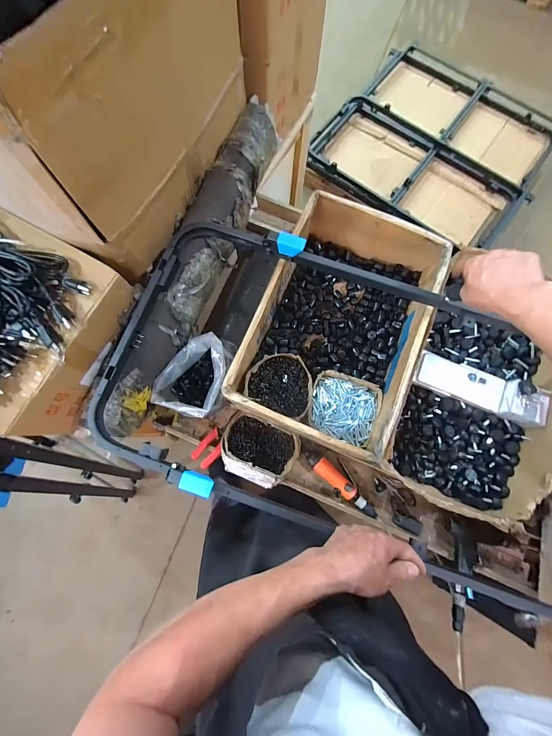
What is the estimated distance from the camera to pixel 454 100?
170.5cm

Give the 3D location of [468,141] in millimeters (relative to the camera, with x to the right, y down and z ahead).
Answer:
(1050, -1235, 1619)

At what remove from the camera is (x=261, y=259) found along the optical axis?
0.859 m

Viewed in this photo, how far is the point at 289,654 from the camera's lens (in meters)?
0.307

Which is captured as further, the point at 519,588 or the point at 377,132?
the point at 377,132

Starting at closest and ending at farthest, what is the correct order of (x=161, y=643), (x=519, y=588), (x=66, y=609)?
(x=161, y=643) < (x=519, y=588) < (x=66, y=609)

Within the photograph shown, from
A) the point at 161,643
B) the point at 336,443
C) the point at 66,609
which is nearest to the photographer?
the point at 161,643

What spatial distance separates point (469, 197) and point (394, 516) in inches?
67.18

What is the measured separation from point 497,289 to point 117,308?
0.650 m

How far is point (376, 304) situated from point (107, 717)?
2.701 feet

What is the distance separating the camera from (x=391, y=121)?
1.624 m

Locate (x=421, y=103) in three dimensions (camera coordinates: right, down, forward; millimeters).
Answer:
(825, -1505, 1687)

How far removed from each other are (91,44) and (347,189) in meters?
1.430

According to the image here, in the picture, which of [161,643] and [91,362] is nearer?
[161,643]

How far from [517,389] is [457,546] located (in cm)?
39.3

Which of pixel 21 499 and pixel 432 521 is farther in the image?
pixel 21 499

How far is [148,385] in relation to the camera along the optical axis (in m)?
0.625

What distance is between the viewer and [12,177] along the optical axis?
0.430m

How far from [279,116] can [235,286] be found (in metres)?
0.484

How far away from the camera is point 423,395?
2.357 ft

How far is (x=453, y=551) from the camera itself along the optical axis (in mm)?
710

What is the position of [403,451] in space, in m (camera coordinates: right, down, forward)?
(0.308, 0.201, 0.719)

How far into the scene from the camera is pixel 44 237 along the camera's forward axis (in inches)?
22.09
